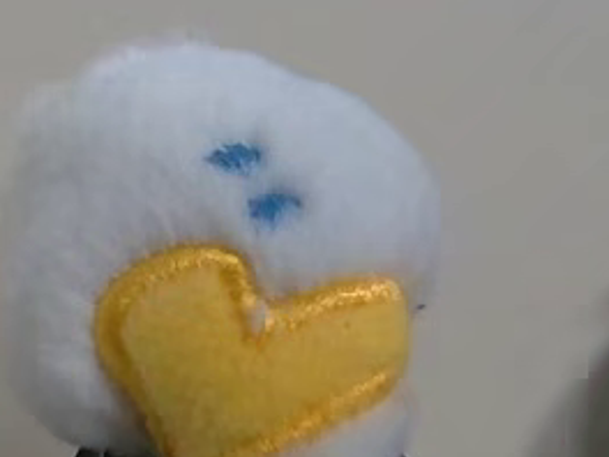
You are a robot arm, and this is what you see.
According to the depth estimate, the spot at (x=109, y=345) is 69 mm from the camera.
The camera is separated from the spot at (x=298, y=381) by 68 mm.
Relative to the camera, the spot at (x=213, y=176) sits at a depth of 72 mm.
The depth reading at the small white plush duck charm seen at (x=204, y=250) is 70 mm.
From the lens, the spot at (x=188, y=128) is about 74 mm away.
